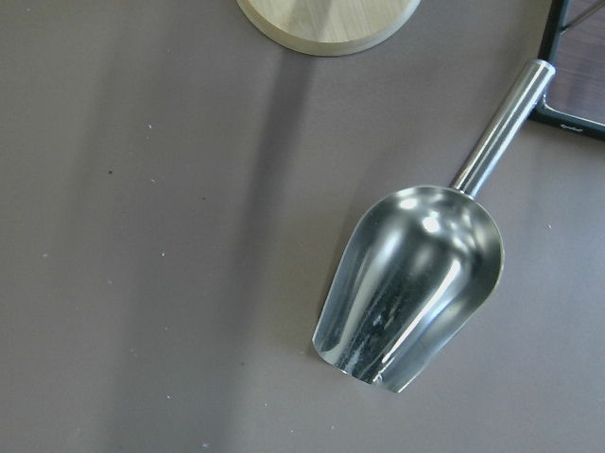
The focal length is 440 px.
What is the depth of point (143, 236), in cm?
31.7
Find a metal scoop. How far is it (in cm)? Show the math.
Position in the image: (421, 264)
Endpoints: (410, 188), (501, 267)
Size in the image = √((501 - 410)² + (267 - 188)²) = 121 px
Physical size ≈ 7.9 cm
Distance = focal length × physical size / size in the image = 440 × 7.9 / 121 = 28.7 cm
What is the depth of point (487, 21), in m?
0.330
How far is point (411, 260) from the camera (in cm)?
29.7
